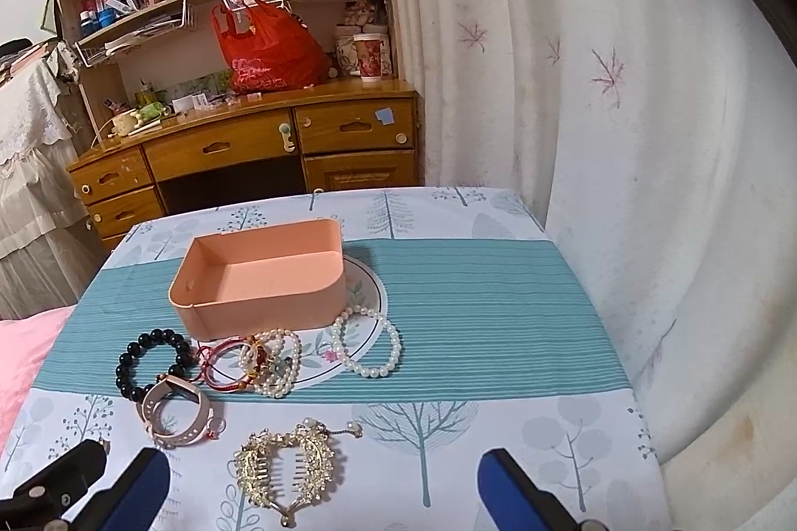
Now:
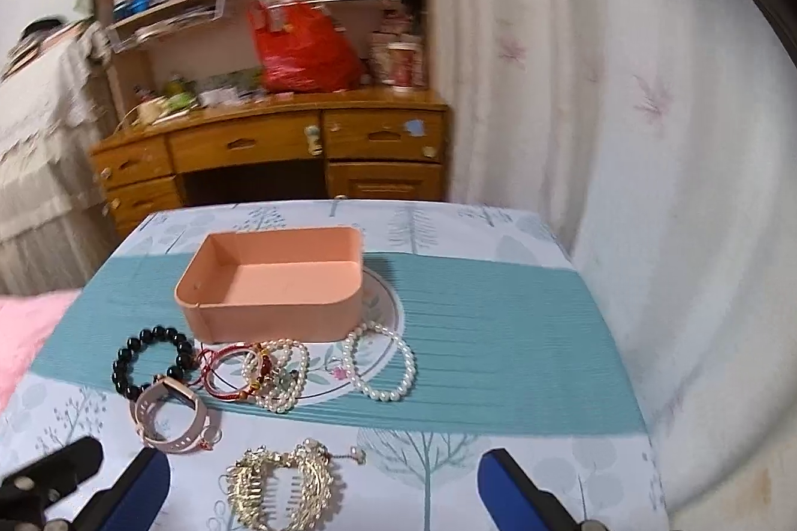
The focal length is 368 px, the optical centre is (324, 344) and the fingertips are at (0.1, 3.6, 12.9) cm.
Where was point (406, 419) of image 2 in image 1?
[397, 392]
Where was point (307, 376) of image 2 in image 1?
[300, 361]
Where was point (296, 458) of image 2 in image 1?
[297, 437]
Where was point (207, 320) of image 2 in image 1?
[201, 319]
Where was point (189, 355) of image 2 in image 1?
[187, 354]
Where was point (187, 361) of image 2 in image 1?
[187, 359]
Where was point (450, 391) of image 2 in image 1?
[436, 363]
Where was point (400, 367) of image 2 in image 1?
[387, 344]
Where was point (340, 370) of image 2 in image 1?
[330, 352]
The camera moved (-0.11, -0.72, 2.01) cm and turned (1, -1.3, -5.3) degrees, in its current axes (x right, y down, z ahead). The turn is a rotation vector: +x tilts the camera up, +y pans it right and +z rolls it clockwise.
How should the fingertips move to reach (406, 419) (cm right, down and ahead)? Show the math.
In image 1: (397, 392)
Lens distortion: too large to triangulate
Estimated depth ≈ 27.2 cm
Right of the camera ≈ 6.3 cm
Down from the camera ≈ 5.7 cm
Offset = (right, down, depth) - fingertips = (6.3, 5.7, 27.2) - (0.1, 3.6, 12.9) = (6.2, 2.1, 14.3) cm
Would closing now pinch that exact spot? no
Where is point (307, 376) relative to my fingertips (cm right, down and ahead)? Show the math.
In image 1: (300, 361)
Lens distortion: small
Without the rotation = (300, 361) rotated by (-1, 1.3, 5.3) degrees = (307, 366)
Disparity in y = 366 - 376 = -10 px
Pixels from centre = 366 - 344 = 22 px
Depth = (focal length × move down - pixels from centre × move ahead) / disparity = (368 × (-0.72) - 22 × 2.01) / (-10) = (-264.96 - 44.22) / (-10) = -309.18 / (-10) = 30.9 cm
Right of the camera = (x - centre x) × depth / focal length = (307 - 324) × 30.9 / 368 = -1.4 cm
Down from the camera = (y - centre y) × depth / focal length = (376 - 344) × 30.9 / 368 = 2.7 cm
Offset = (right, down, depth) - fingertips = (-1.4, 2.7, 30.9) - (0.1, 3.6, 12.9) = (-1.5, -0.9, 18.0) cm
Would closing now pinch that exact spot? no
